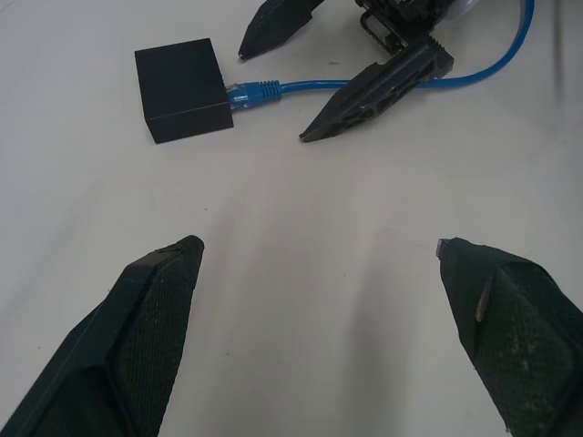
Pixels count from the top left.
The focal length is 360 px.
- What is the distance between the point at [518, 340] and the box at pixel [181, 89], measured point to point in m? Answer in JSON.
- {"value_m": 0.187}
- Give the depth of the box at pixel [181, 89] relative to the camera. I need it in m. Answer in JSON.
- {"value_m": 0.192}
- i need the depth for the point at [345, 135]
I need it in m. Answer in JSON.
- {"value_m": 0.196}
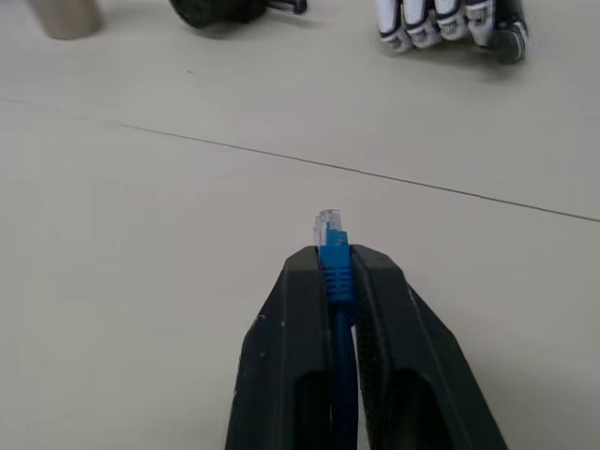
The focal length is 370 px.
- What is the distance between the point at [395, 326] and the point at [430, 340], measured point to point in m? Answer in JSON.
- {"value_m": 0.006}
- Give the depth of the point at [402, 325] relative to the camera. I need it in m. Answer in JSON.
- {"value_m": 0.064}
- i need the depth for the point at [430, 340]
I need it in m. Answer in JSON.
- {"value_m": 0.063}
